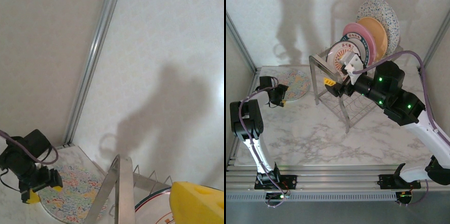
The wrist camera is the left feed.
Laterally, the sunburst plate near (x=158, y=218) lies away from the gripper tips by 4.4 inches right.
In the pointing direction, the distance still to close between the jaws and the sunburst plate near (x=158, y=218) is 5.3 inches.
In the wrist camera image, the vertical offset of the sunburst plate near (x=158, y=218) from the gripper's pointing line is 7.5 inches down.
